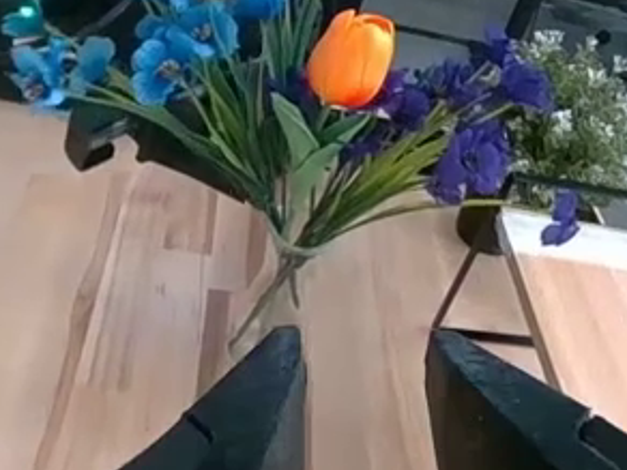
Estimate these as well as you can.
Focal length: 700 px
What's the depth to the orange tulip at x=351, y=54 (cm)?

31 cm or so.

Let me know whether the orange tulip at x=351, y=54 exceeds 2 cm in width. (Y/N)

Y

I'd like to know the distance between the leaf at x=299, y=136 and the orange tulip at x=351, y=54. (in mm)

~59 mm

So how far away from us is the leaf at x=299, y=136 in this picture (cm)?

It's roughly 35 cm from the lens.

